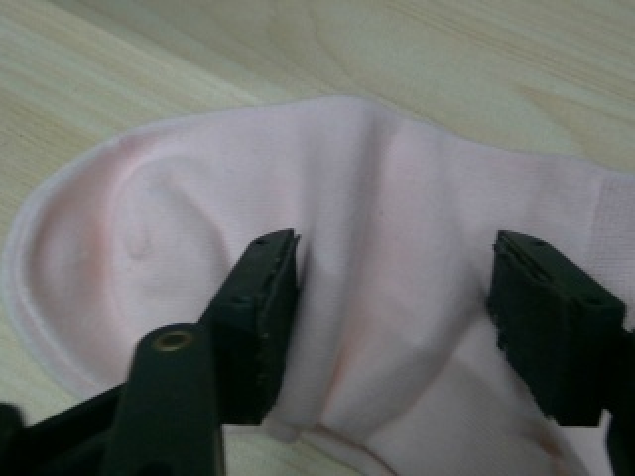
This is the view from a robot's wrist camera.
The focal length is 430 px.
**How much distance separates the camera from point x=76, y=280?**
12.1 centimetres

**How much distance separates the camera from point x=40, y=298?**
12.2 centimetres

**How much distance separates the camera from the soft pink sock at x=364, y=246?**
9.9 centimetres

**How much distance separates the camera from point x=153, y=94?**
13.3 centimetres

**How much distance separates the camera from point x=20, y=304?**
12.2 centimetres

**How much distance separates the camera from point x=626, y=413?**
5.9 centimetres

